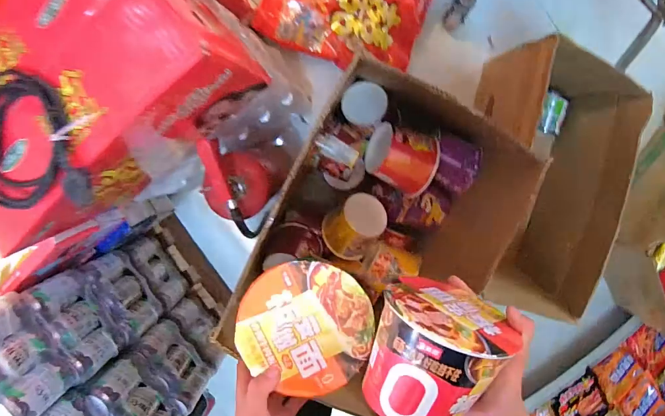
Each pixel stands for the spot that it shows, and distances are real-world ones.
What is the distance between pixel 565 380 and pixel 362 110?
1.020m

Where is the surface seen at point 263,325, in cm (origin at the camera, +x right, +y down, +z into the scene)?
(-7.1, 12.4, 41.0)

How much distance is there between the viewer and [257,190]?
70.7 cm

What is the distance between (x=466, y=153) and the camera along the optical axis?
0.860m

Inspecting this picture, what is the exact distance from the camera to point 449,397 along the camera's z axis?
0.321 metres

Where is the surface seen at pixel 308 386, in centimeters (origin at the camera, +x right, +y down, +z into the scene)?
(-2.1, 18.9, 40.2)

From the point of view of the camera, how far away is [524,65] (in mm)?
756

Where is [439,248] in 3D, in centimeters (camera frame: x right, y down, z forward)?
(23.5, 8.7, 86.9)

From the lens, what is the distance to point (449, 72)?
1.355 m

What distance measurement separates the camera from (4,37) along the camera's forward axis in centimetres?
31.6

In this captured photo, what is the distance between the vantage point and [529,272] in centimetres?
102.7

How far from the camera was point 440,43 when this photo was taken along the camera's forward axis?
1.360 meters

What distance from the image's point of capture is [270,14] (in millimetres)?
881
